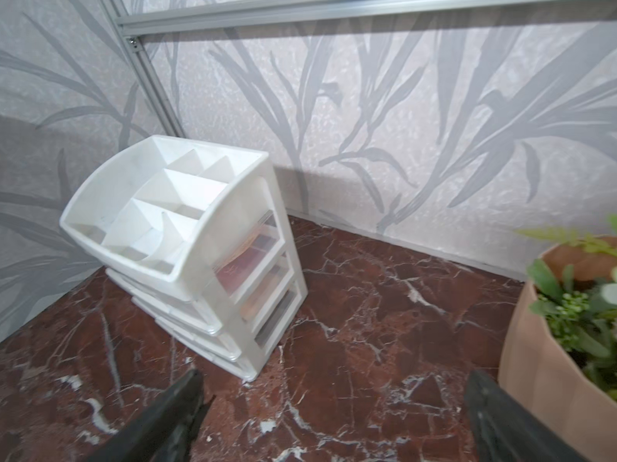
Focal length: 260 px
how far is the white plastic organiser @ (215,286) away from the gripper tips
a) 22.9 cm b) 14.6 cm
a
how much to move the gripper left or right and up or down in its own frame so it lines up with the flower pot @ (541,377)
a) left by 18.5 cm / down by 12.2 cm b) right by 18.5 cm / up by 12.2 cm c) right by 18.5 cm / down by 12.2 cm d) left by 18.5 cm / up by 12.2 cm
c
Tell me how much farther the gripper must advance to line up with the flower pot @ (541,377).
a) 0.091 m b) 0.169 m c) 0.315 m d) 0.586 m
a
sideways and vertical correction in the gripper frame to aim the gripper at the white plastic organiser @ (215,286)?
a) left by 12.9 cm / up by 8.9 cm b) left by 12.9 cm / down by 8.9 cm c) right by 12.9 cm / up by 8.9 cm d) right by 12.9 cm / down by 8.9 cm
b
